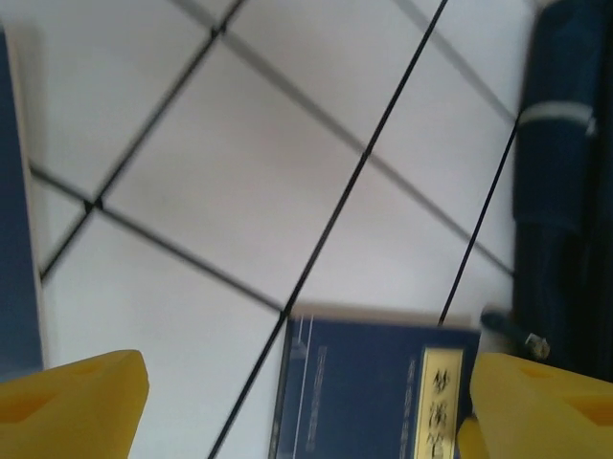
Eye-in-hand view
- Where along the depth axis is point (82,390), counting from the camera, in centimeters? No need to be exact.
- approximately 7 centimeters
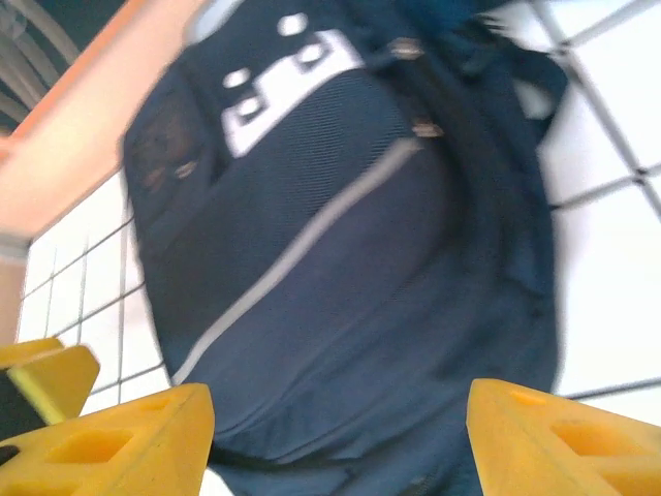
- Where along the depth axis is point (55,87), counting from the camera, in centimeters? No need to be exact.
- approximately 49 centimeters
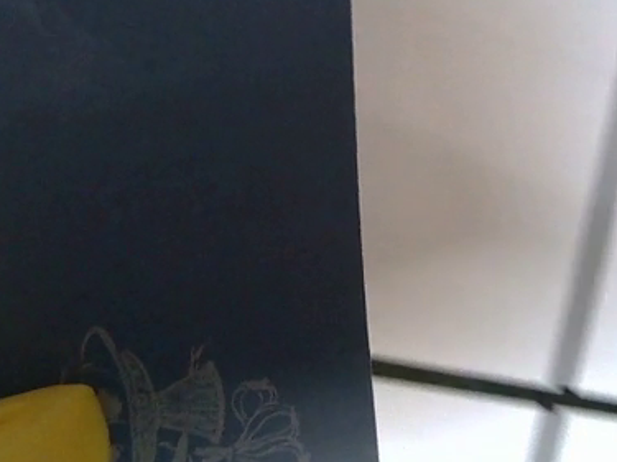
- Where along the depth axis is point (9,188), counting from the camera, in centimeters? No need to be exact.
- approximately 9 centimeters
